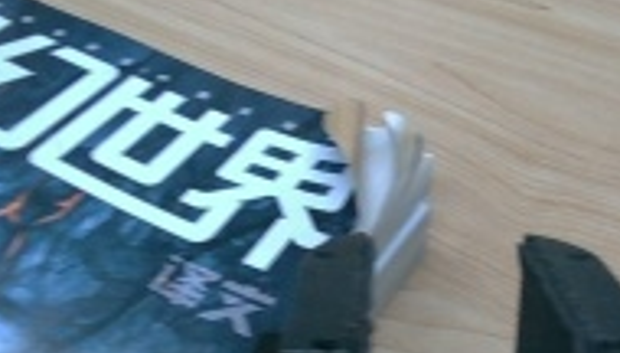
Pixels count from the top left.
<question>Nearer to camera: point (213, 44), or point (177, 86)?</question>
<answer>point (177, 86)</answer>
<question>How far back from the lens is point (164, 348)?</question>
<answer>approximately 0.141 meters</answer>
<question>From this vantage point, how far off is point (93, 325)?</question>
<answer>approximately 0.148 meters</answer>
